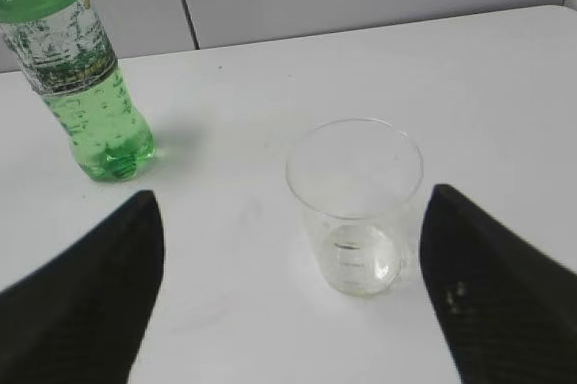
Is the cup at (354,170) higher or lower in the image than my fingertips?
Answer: The cup at (354,170) is higher in the image.
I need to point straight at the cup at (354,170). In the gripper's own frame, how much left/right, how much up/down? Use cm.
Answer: You'd move 4.7 centimeters right and 9.9 centimeters down.
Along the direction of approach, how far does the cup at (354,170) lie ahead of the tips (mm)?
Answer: About 204 millimeters along the axis.
